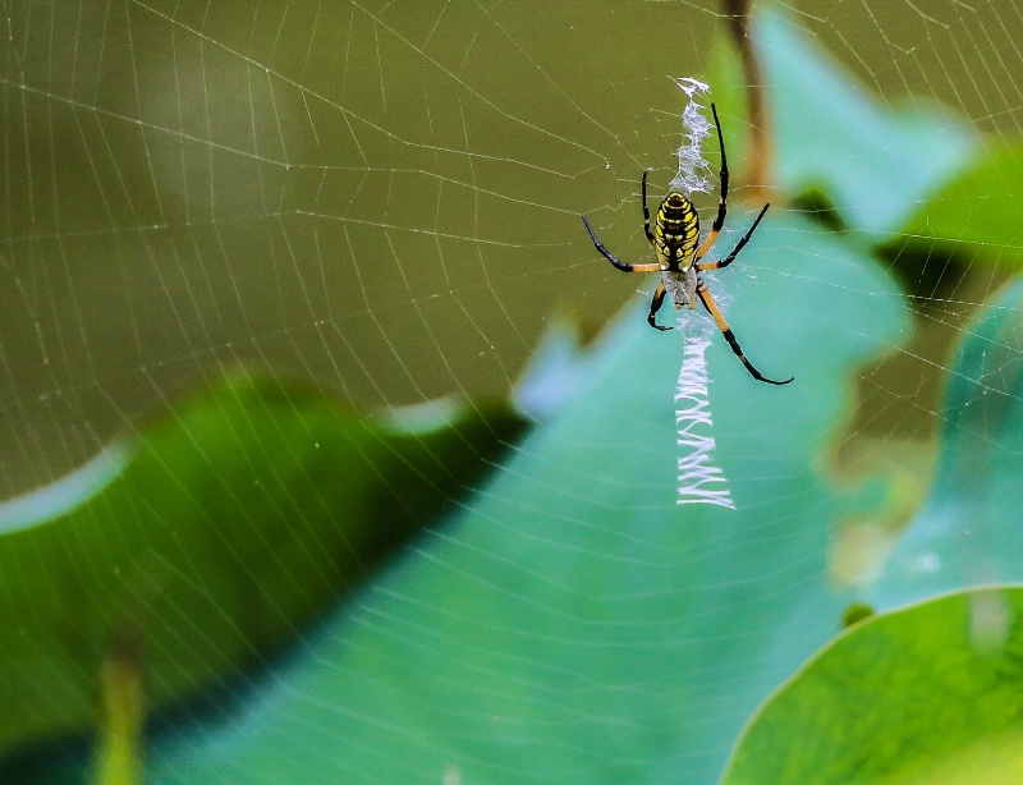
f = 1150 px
The spider at (687, 255) is approximately 0.03 m in width.
From where the picture was taken, the spider at (687, 255) is about 0.24 m away.
